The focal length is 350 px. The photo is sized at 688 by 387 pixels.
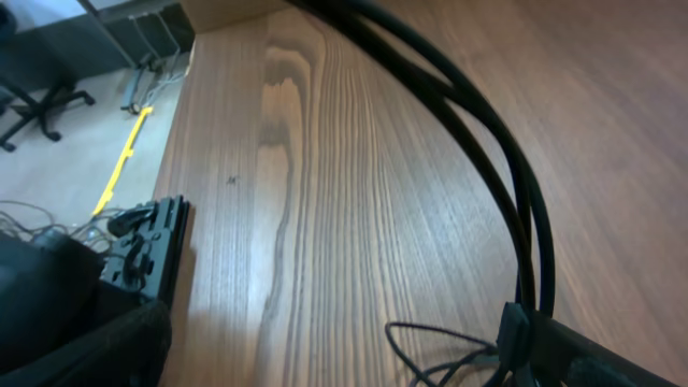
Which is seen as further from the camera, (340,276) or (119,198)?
(119,198)

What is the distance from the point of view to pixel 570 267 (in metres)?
0.28

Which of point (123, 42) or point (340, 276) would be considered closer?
point (340, 276)

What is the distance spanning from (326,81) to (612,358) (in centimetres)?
46.5

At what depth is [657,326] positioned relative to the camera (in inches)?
9.71

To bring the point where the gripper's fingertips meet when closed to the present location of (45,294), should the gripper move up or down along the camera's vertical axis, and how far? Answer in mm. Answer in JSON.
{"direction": "down", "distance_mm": 26}

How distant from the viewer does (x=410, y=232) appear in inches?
12.99

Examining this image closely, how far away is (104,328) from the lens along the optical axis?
0.07 meters

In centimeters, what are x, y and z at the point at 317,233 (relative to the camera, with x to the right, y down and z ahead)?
(-2.3, 4.2, 35.2)

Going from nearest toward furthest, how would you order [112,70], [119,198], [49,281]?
[49,281] → [119,198] → [112,70]

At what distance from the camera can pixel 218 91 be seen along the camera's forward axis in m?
0.53

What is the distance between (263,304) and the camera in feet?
1.06

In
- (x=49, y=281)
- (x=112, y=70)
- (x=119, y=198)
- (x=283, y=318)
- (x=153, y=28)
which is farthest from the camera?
(x=112, y=70)

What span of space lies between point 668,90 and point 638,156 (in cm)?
9.7

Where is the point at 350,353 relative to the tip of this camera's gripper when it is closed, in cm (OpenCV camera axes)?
(0.9, 9.6, 18.8)

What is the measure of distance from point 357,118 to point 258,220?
0.563 ft

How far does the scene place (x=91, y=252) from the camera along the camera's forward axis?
247 mm

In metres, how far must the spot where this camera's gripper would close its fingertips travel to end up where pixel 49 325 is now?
0.21

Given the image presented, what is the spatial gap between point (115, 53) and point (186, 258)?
2.41 meters

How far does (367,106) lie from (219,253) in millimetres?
245

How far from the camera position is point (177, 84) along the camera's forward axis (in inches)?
79.92

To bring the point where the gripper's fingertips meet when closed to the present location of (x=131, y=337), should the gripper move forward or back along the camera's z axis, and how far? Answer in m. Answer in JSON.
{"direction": "back", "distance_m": 0.018}

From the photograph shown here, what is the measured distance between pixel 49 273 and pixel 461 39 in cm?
50.1

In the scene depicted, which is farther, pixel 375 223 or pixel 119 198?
pixel 119 198

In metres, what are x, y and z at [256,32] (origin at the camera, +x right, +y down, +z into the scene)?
(-0.146, -0.278, 0.604)

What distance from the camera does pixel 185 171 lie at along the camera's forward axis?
44.9 cm

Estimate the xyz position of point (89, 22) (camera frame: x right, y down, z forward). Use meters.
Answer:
(-1.482, -1.007, 2.040)
